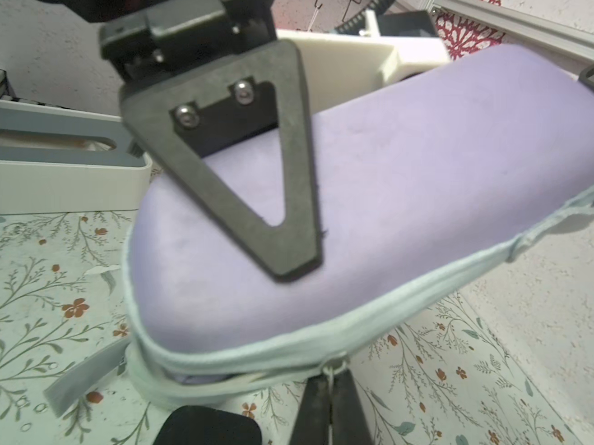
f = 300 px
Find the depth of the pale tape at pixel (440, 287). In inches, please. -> 3.6 in.
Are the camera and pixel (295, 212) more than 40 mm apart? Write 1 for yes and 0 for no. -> 1
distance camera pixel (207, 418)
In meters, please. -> 0.240 m.
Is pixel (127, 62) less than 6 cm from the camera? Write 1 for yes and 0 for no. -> 0
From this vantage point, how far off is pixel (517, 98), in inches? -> 4.2 in.
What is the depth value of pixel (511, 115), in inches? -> 4.0 in.
